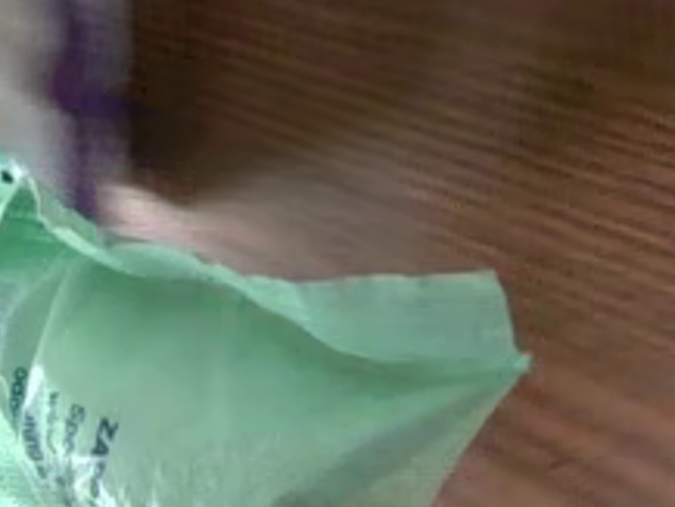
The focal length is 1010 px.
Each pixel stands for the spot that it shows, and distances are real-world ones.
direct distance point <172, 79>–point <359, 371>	8.3 cm.
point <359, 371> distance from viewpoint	8.1 cm.
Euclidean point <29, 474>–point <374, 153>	6.4 cm.
